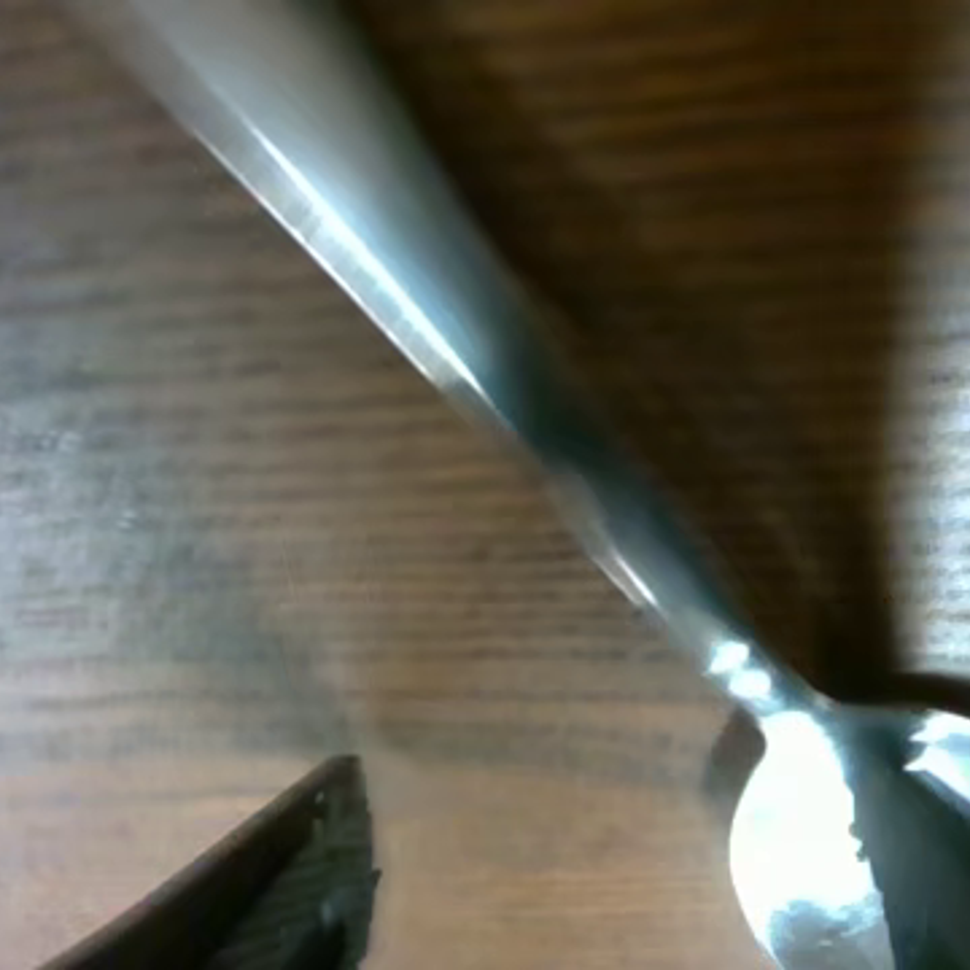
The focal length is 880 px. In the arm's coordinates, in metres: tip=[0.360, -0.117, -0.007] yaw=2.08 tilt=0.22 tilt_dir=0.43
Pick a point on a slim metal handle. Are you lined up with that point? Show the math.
Slim metal handle: at (257, 66)
Spot straight below the gripper: (616, 769)
Gap right in the image: about -0.022 m
Gap up in the image: about 0.073 m
Image right, in the arm's axes = (cos(yaw), sin(yaw)) = (cos(2.08), sin(2.08)) = (-0.487, 0.873)
Image up, in the arm's axes = (-sin(yaw), cos(yaw)) = (-0.873, -0.487)
Move = gap right * image right + gap up * image up = -0.022 * (-0.487, 0.873) + 0.073 * (-0.873, -0.487) = (-0.053, -0.055) m
Target = tip + move = (0.360, -0.117) + (-0.053, -0.055) = (0.307, -0.172) m
Distance to move = sqrt((-0.053)^2 + (-0.055)^2) = 0.076 m
Lined up (within 0.02 m)? 0.076 >= 0.02, so no
